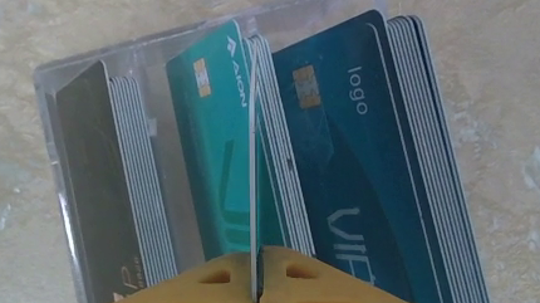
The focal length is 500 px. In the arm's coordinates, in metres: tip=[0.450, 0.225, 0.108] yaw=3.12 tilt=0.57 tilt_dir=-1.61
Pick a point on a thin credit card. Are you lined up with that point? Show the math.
Thin credit card: pixel (373, 226)
Spot straight below the gripper: (259, 247)
Offset right in the picture ≈ 0.028 m
Offset up in the picture ≈ 0.005 m
Picture right, in the arm's axes = (cos(yaw), sin(yaw)) = (cos(3.12), sin(3.12)) = (-1.000, 0.022)
Picture up, in the arm's axes = (-sin(yaw), cos(yaw)) = (-0.022, -1.000)
Move = offset right * picture right + offset up * picture up = 0.028 * (-1.000, 0.022) + 0.005 * (-0.022, -1.000) = (-0.028, -0.004) m
Target = tip + move = (0.450, 0.225) + (-0.028, -0.004) = (0.422, 0.221) m
Distance to move = sqrt((-0.028)^2 + (-0.004)^2) = 0.028 m
Lined up (within 0.02 m)? 0.028 >= 0.02, so no
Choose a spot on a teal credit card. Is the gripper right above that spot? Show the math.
Teal credit card: pixel (207, 76)
Spot straight below the gripper: (259, 247)
Offset right in the picture ≈ -0.014 m
Offset up in the picture ≈ 0.043 m
Picture right, in the arm's axes = (cos(yaw), sin(yaw)) = (cos(3.12), sin(3.12)) = (-1.000, 0.022)
Picture up, in the arm's axes = (-sin(yaw), cos(yaw)) = (-0.022, -1.000)
Move = offset right * picture right + offset up * picture up = -0.014 * (-1.000, 0.022) + 0.043 * (-0.022, -1.000) = (0.013, -0.043) m
Target = tip + move = (0.450, 0.225) + (0.013, -0.043) = (0.463, 0.182) m
Distance to move = sqrt(0.013^2 + (-0.043)^2) = 0.045 m
Lined up (within 0.02 m)? 0.045 >= 0.02, so no
